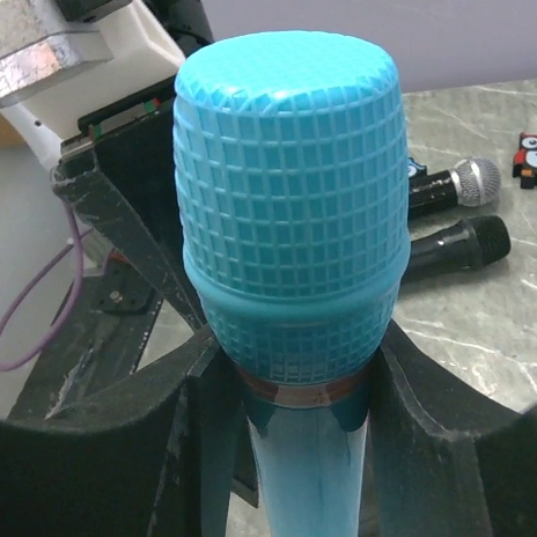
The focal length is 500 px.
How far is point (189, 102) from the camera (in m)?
0.07
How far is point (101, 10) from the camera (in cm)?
15.5
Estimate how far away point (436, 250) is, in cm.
45.3
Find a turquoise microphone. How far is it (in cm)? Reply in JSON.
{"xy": [291, 175], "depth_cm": 7.5}
